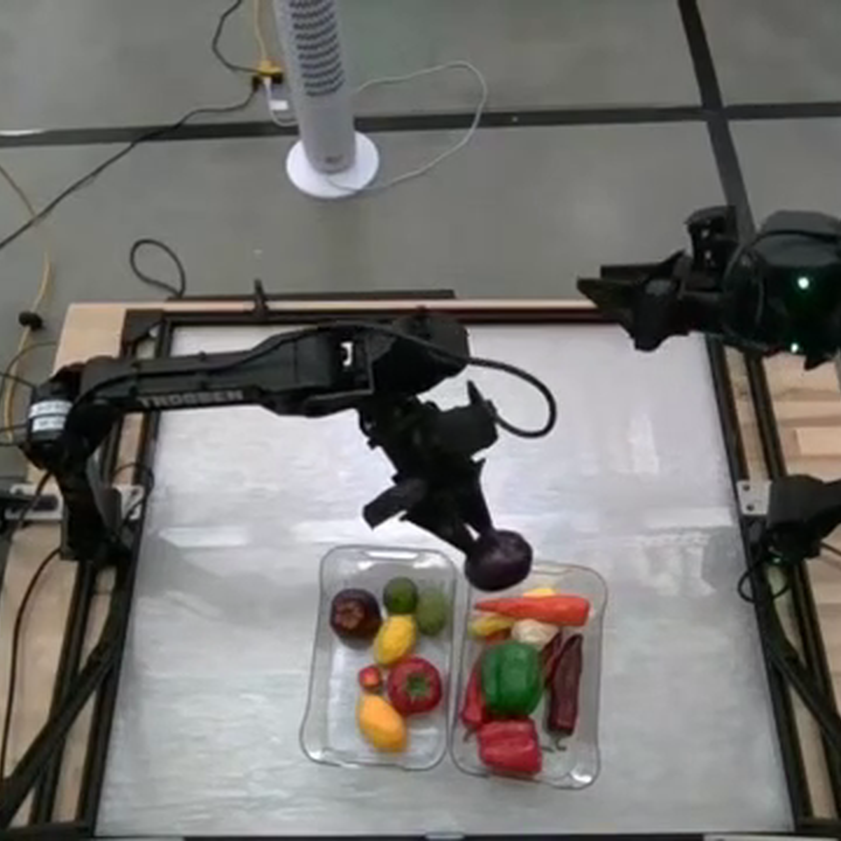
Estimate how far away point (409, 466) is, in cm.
70.0
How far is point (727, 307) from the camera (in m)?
0.629
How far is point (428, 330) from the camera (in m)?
0.653
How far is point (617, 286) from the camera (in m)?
0.650
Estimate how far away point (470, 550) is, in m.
0.707
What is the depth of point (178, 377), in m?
0.657
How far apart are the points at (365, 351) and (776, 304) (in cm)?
34.5
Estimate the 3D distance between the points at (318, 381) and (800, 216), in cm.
40.5
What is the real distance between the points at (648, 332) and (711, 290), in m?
0.080
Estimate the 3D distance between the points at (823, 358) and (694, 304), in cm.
11.6
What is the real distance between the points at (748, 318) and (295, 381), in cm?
38.9
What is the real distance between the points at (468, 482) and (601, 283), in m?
0.227
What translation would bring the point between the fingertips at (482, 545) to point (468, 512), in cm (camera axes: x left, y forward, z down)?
1.3, 1.7, -3.0
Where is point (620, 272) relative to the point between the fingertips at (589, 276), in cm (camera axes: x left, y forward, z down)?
-3.3, 1.6, -0.8
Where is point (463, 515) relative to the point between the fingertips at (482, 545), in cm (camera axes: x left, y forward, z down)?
1.7, 2.0, -2.7
